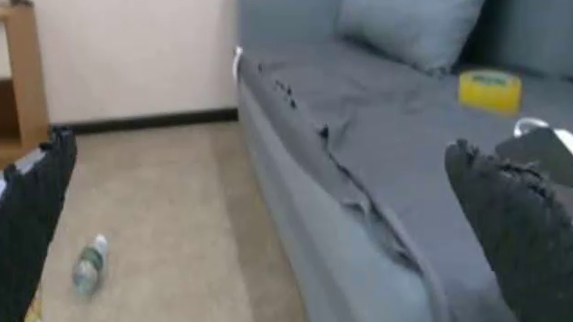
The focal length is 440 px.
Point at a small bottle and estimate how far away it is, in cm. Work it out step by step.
Position in the image: (92, 258)
Opposite edges: (79, 291), (102, 236)
Size in the image = √((102 - 79)² + (291 - 236)²) = 60 px
Physical size ≈ 15.1 cm
Depth = focal length × physical size / size in the image = 440 × 15.1 / 60 = 110.7 cm
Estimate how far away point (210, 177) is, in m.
1.524
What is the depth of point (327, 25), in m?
1.726
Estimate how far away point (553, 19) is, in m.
1.056
